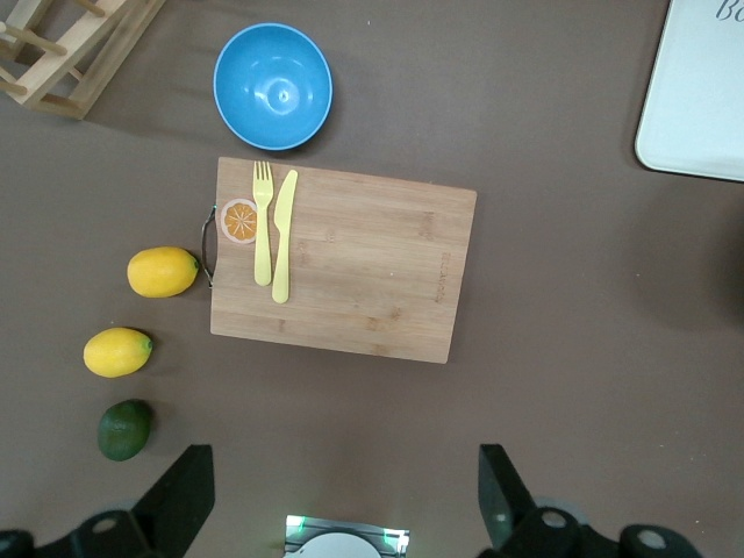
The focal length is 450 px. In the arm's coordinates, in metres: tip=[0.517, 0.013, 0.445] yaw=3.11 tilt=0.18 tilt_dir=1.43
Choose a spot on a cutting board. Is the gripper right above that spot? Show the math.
Cutting board: at (378, 244)
Spot straight below the gripper: (374, 242)
Error right in the picture ~ 0.006 m
Error up in the picture ~ -0.003 m
Picture right, in the arm's axes = (cos(yaw), sin(yaw)) = (cos(3.11), sin(3.11)) = (-1.000, 0.032)
Picture up, in the arm's axes = (-sin(yaw), cos(yaw)) = (-0.032, -1.000)
Move = error right * picture right + error up * picture up = 0.006 * (-1.000, 0.032) + (-0.003) * (-0.032, -1.000) = (-0.006, 0.003) m
New position = tip + move = (0.517, 0.013) + (-0.006, 0.003) = (0.511, 0.016) m
Distance to move = sqrt((-0.006)**2 + 0.003**2) = 0.007 m
Lined up (within 0.02 m)? 0.007 < 0.02, so yes
